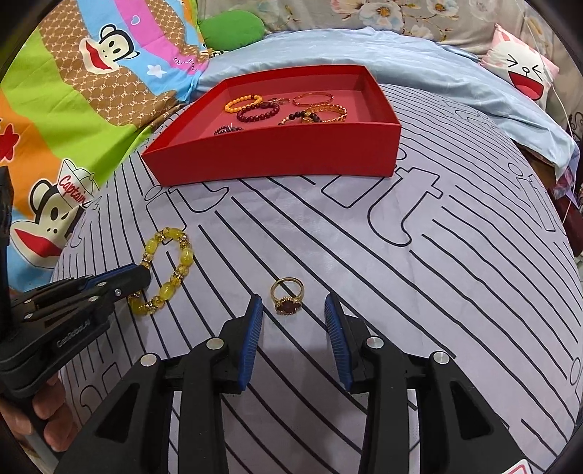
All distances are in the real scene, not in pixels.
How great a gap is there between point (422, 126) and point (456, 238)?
0.553 ft

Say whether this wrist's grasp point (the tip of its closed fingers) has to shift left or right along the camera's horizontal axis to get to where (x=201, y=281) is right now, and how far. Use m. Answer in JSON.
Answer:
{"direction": "left", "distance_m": 0.066}

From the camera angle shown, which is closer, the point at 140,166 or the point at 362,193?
the point at 362,193

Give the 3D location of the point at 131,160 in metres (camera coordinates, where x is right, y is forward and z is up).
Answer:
(-0.274, 0.292, 0.144)

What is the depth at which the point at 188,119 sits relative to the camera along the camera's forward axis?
24.2cm

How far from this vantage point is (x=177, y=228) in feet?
0.594

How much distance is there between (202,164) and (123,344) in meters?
0.170

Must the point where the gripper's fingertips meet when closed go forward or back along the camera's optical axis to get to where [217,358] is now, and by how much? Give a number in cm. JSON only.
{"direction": "back", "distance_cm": 5.9}

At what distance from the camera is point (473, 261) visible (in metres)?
0.121

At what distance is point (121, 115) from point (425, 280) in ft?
1.987

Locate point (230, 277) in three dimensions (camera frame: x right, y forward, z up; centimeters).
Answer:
(-4.2, 14.8, -2.2)

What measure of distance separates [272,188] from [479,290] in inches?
7.00

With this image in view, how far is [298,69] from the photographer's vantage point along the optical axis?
28.0cm

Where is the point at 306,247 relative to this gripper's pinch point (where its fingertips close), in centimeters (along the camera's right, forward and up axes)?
(0.8, 2.2, 3.5)

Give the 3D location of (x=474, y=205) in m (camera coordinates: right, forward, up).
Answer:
(0.155, 0.145, 0.034)

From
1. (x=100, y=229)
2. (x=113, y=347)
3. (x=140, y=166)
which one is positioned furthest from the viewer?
(x=140, y=166)

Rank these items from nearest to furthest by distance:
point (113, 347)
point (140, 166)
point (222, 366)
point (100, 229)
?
point (222, 366), point (113, 347), point (100, 229), point (140, 166)

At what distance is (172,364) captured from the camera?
6.9cm

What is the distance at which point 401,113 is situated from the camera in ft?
0.779

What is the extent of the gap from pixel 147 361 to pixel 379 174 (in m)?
0.193

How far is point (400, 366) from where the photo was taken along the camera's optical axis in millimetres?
62

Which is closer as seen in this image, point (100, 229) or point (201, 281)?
point (201, 281)

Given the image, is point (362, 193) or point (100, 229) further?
point (100, 229)

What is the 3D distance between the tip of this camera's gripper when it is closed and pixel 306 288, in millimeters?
14

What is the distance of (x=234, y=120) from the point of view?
0.284 metres

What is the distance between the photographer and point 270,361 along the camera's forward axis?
0.115m

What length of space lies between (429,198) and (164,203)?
247 millimetres
